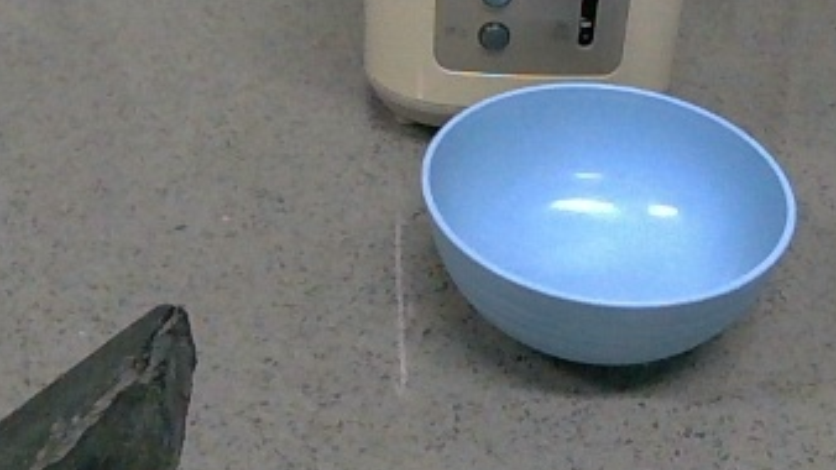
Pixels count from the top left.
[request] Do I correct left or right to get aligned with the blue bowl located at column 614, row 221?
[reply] That's right.
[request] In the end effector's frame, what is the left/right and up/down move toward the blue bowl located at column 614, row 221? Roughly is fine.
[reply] Move the gripper 2 in to the right and 7 in down.
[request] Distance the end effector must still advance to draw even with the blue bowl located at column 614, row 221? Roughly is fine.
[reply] Close to 11 in.
